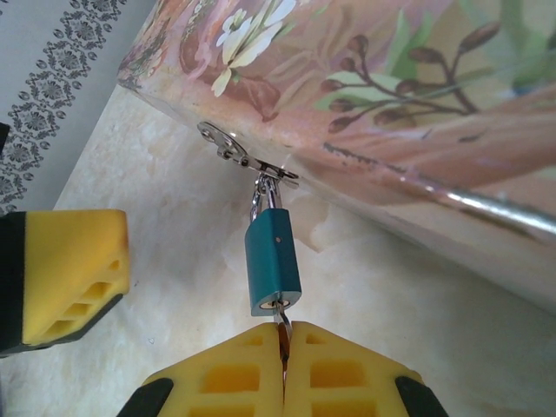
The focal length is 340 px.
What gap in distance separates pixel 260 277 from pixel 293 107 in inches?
1.77

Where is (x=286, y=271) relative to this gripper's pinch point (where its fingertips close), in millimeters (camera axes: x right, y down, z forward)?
(1, -20, -7)

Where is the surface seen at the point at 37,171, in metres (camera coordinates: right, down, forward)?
(-0.410, -0.069, 0.576)

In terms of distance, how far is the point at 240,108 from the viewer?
7.6 cm

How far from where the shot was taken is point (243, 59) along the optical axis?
8.3 cm

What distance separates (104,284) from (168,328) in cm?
8.2

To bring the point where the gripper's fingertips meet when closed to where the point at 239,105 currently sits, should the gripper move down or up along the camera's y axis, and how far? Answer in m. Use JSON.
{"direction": "up", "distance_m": 0.059}

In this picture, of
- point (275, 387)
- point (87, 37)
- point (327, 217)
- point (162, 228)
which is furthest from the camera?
point (87, 37)

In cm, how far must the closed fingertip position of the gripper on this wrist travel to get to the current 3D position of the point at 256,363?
2.5

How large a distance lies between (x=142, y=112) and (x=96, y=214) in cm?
31.7

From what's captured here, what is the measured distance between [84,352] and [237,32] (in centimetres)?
28.6

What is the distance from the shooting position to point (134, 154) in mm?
377

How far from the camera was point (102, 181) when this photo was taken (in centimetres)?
41.7

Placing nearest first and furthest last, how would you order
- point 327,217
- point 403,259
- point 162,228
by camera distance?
point 403,259
point 327,217
point 162,228

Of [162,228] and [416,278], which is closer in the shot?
[416,278]

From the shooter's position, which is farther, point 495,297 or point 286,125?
point 495,297

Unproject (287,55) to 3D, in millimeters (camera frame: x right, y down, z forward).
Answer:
(2, -33, 71)

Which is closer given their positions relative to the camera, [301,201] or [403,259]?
[403,259]

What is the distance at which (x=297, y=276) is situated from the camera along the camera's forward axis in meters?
0.09

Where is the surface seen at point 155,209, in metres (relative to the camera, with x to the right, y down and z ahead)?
(-0.103, -0.002, 0.286)

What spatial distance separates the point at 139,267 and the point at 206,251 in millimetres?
85

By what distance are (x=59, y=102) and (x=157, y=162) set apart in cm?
39.5

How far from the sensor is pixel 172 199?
0.27 m

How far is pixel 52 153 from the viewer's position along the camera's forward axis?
585 millimetres

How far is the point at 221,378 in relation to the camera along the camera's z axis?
72mm

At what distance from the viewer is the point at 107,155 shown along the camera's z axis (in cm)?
44.6

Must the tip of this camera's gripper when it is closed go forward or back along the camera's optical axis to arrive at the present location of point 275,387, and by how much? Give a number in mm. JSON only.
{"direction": "back", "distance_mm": 32}
